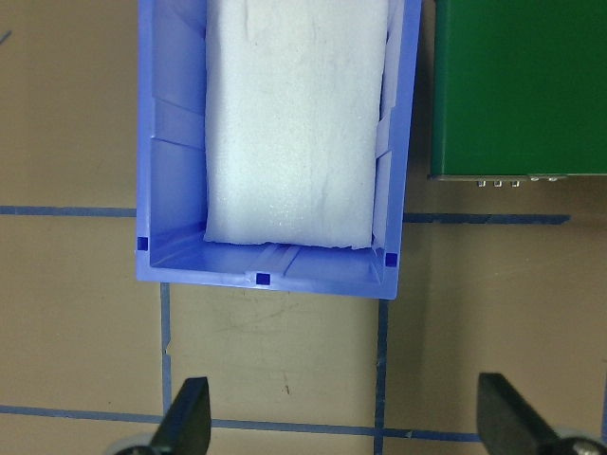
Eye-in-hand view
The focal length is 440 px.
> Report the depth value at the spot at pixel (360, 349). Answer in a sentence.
The distance between the lens and the spot at pixel (360, 349) is 18.8 in.
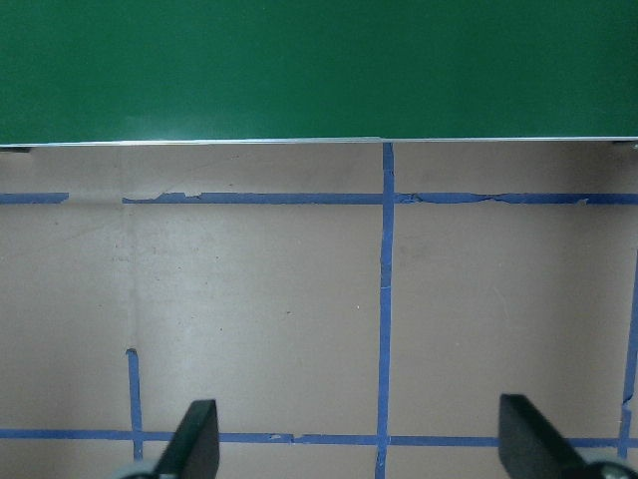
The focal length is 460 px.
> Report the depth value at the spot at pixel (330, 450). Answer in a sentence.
The distance between the lens and the spot at pixel (330, 450) is 18.3 in.
